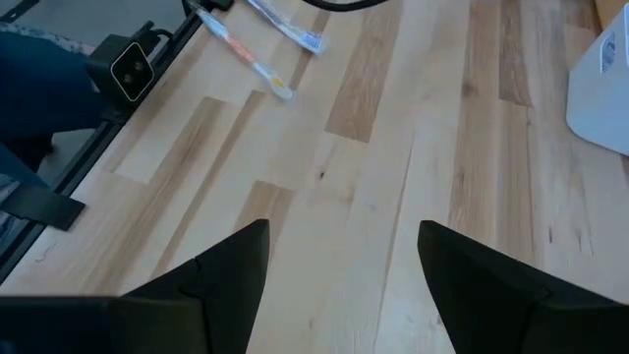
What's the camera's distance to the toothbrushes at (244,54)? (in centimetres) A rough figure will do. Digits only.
36
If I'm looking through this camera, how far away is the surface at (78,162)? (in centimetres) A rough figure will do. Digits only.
28
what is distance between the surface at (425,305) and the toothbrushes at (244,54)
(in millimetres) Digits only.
316
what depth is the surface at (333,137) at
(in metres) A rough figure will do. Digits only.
0.32
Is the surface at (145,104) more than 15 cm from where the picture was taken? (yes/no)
yes
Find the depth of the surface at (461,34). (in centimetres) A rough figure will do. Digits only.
42
